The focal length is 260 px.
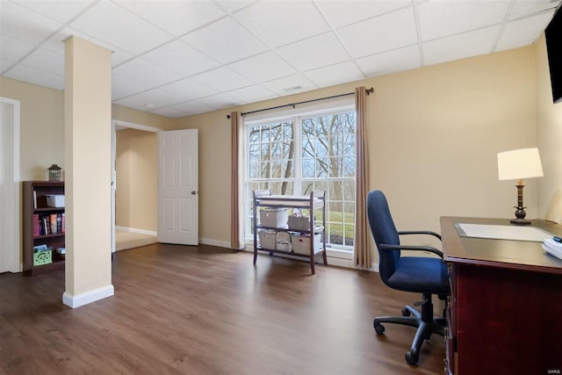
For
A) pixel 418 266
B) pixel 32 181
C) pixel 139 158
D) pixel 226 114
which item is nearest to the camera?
pixel 418 266

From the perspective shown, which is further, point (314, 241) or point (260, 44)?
point (314, 241)

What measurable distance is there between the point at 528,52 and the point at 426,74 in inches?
34.5

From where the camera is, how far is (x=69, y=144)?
2361 millimetres

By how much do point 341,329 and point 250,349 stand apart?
70 cm

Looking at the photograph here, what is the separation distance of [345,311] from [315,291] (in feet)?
1.65

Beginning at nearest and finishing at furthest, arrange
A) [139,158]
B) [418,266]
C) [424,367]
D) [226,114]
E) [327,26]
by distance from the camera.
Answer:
[424,367] → [418,266] → [327,26] → [226,114] → [139,158]

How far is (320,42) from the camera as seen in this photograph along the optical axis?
2.51 m

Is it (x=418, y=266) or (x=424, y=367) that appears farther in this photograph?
(x=418, y=266)

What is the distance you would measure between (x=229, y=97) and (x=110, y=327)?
3274 mm

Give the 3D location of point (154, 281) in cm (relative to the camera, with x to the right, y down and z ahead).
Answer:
(-144, 108, 300)

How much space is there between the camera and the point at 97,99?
8.21 feet

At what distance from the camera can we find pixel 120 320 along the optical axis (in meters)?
2.12

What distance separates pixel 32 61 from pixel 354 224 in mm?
4183

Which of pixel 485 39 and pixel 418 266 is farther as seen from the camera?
pixel 485 39

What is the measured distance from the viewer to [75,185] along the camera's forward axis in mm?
2346

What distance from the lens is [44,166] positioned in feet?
11.7

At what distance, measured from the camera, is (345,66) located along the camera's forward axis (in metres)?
3.02

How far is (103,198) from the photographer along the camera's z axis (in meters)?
2.55

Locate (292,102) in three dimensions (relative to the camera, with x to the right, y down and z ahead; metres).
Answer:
(0.18, -1.30, 4.01)

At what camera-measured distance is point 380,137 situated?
10.9 ft

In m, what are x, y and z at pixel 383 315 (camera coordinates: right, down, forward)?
(0.86, 1.08, 2.20)

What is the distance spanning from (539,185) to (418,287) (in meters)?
1.93
